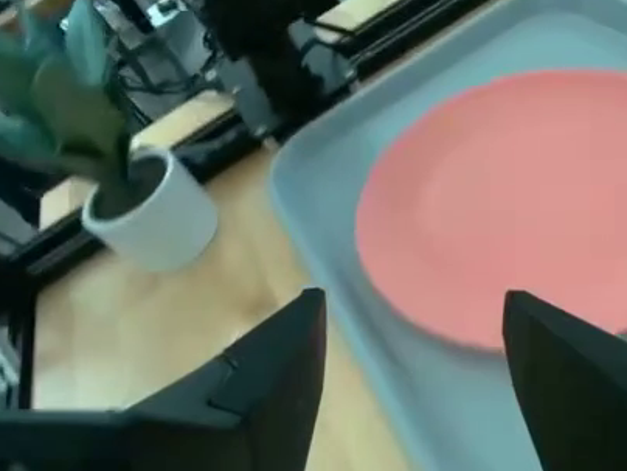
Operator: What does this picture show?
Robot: It shows a gripper's view of a wooden table with a pinkish-red plate on a tray and a potted plant beside it.
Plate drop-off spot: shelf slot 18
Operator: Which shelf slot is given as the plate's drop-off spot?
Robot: The plate's drop-off spot is shelf slot 18.
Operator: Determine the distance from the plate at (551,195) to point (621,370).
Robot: 0.307 metres
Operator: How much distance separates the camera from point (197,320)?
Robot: 0.426 metres
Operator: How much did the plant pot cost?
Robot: The photo can't show what the pot cost, so I can't tell.
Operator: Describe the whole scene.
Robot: A pinkish-red plate rests on a light blue-grey tray on a pale wooden table, with a leafy plant in a white pot nearby. Two dark gripper fingers reach in from the bottom of the view. Dark equipment and cables are blurred in the background.
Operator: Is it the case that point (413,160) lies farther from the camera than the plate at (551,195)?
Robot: yes
